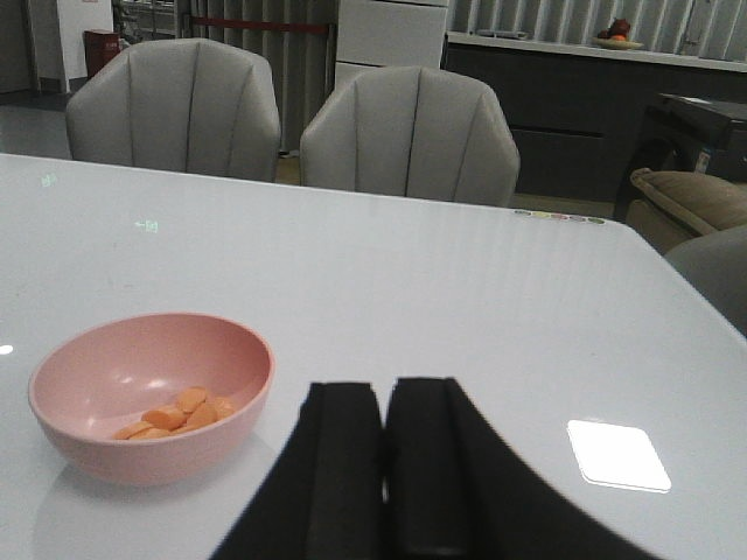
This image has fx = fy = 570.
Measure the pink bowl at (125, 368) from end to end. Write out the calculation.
Actual span ≈ 12.2 cm
Opposite edges: (29, 399), (265, 399)
Span in the image = 265 − 29 = 236 px
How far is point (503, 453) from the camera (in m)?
0.09
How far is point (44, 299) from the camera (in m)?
0.52
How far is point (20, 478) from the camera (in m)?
0.33
